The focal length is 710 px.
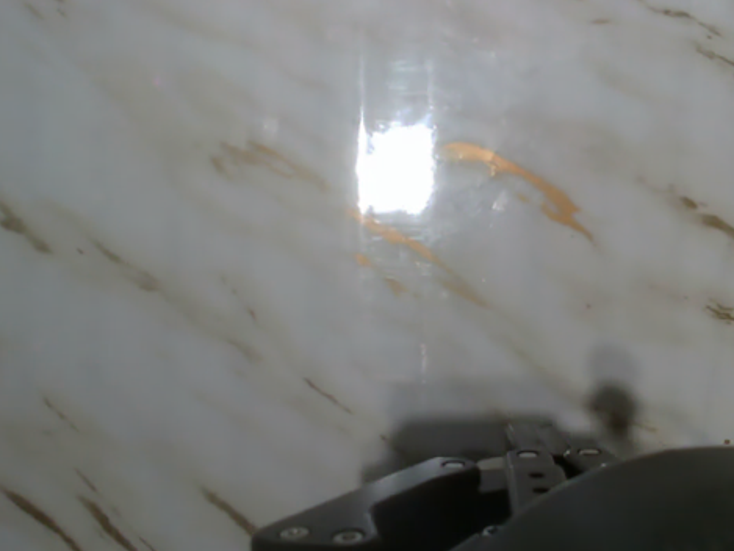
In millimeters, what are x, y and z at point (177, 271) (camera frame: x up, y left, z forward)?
(2, 118, 453)

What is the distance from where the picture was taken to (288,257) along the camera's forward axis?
0.448 m

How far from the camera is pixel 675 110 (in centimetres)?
43.2

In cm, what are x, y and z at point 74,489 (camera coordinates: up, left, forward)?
(-13.3, 18.1, 45.4)

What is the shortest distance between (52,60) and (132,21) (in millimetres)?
55

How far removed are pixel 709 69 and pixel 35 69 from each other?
420 millimetres

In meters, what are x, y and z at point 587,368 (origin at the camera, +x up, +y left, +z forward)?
(-0.059, -0.139, 0.437)

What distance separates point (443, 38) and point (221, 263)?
0.198 meters

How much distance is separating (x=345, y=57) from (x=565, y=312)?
0.211 meters

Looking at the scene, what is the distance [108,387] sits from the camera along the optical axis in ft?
1.491

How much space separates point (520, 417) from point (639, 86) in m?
0.219

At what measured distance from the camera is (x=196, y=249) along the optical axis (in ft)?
1.482

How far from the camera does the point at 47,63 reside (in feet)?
1.502

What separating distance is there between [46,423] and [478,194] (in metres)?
0.305

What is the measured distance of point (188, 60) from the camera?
17.81 inches

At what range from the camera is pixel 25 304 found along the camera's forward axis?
458 mm

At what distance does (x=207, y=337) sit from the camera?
451 mm

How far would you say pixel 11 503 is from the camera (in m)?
0.456
